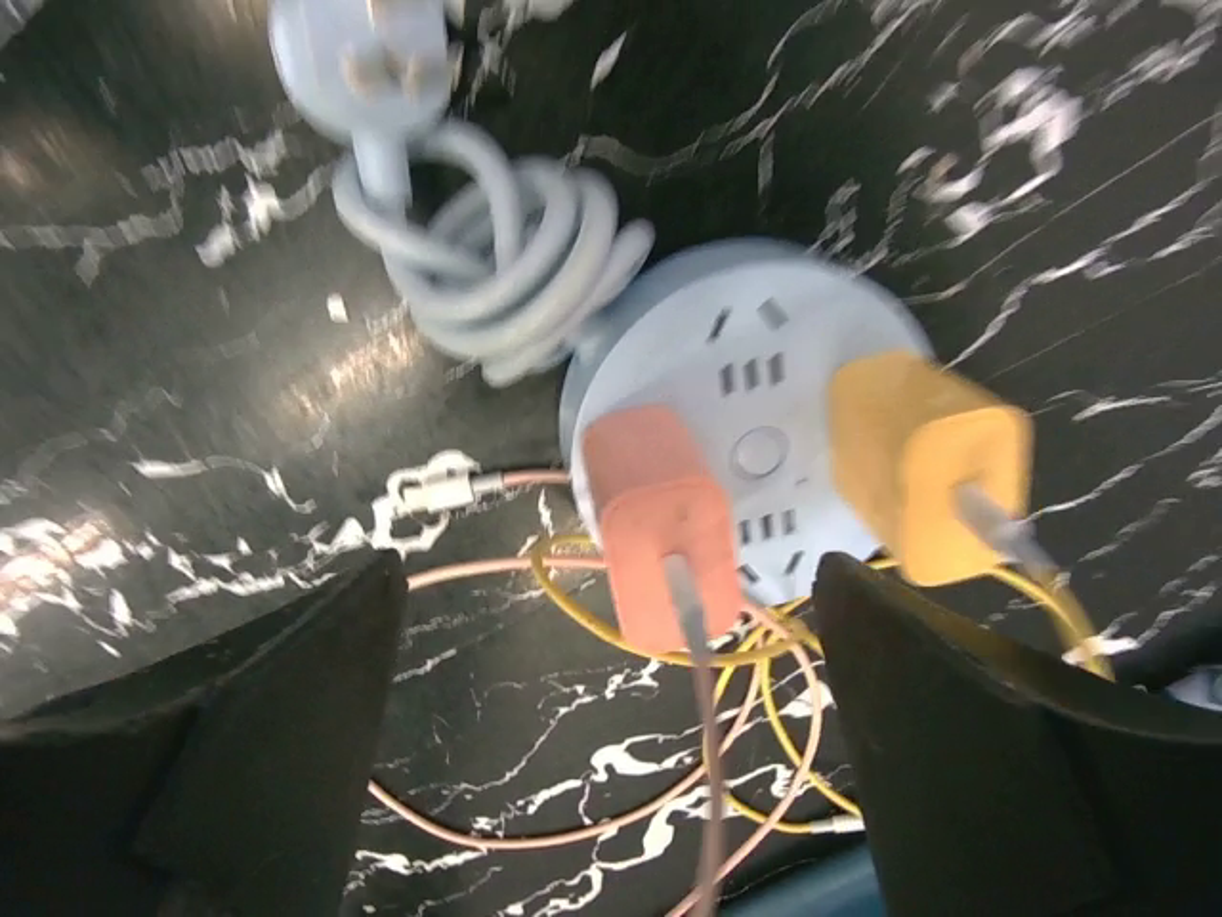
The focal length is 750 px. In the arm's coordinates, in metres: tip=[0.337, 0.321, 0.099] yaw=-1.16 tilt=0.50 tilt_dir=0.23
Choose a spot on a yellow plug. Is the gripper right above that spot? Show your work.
Yellow plug: pixel (919, 430)
Spot straight below the gripper: (607, 549)
Offset right in the picture ≈ 0.065 m
Offset up in the picture ≈ 0.022 m
Picture right, in the arm's axes = (cos(yaw), sin(yaw)) = (cos(-1.16), sin(-1.16)) = (0.399, -0.917)
Picture up, in the arm's axes = (-sin(yaw), cos(yaw)) = (0.917, 0.399)
Move = offset right × picture right + offset up × picture up = 0.065 × (0.399, -0.917) + 0.022 × (0.917, 0.399) = (0.046, -0.051) m
New position = tip + move = (0.337, 0.321) + (0.046, -0.051) = (0.383, 0.270) m
Distance to move = √(0.046² + (-0.051)²) = 0.069 m
Lined up (within 0.02 m)? 0.069 ≥ 0.02, so no
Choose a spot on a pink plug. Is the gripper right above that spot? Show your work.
Pink plug: pixel (659, 501)
Spot straight below the gripper: (607, 549)
Offset right in the picture ≈ 0.011 m
Offset up in the picture ≈ 0.010 m
Picture right, in the arm's axes = (cos(yaw), sin(yaw)) = (cos(-1.16), sin(-1.16)) = (0.399, -0.917)
Picture up, in the arm's axes = (-sin(yaw), cos(yaw)) = (0.917, 0.399)
Move = offset right × picture right + offset up × picture up = 0.011 × (0.399, -0.917) + 0.010 × (0.917, 0.399) = (0.014, -0.006) m
New position = tip + move = (0.337, 0.321) + (0.014, -0.006) = (0.351, 0.315) m
Distance to move = √(0.014² + (-0.006)²) = 0.015 m
Lined up (within 0.02 m)? 0.015 < 0.02, so yes
